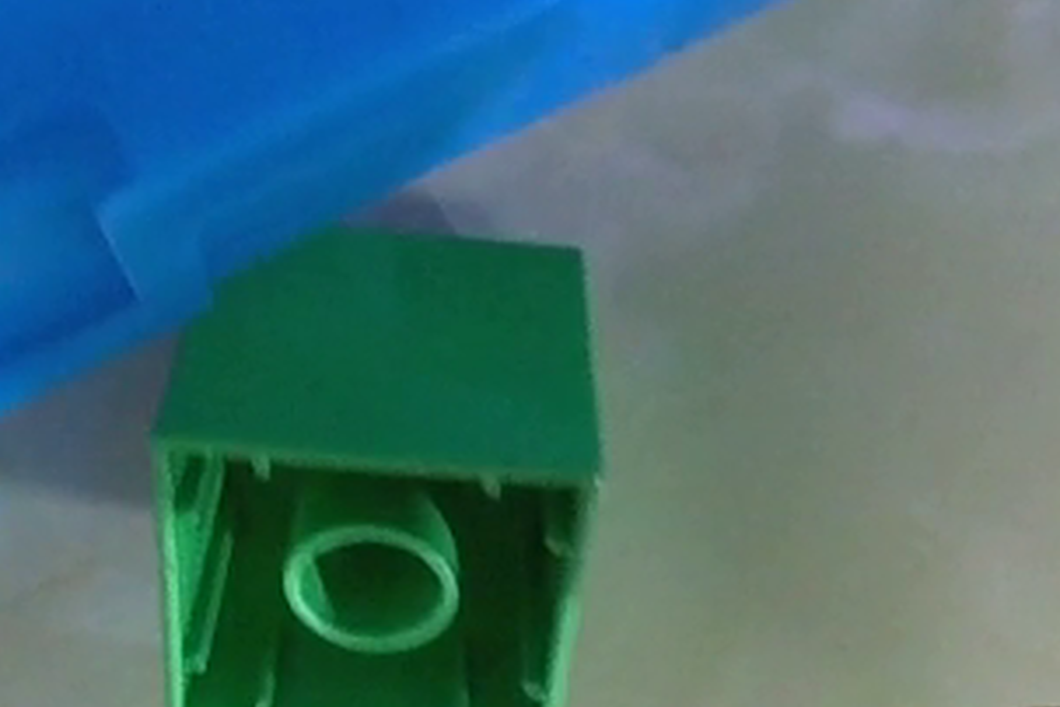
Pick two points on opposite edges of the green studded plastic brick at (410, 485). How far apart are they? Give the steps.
Real size ≈ 3.1 cm
Opposite edges: (159, 466), (591, 500)
Apparent size = √((591 − 159)² + (500 − 466)²) = 433 px
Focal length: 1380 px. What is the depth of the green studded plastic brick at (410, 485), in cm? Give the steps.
Depth = focal length × real size ÷ apparent size = 1380 × 3.1 ÷ 433 = 9.9 cm
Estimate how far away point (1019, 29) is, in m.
0.134
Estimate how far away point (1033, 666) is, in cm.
12.4
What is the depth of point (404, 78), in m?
0.077
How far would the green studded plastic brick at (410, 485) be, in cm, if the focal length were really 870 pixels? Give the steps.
Depth = focal length × real size ÷ apparent size = 870 × 3.1 ÷ 433 = 6.2 cm
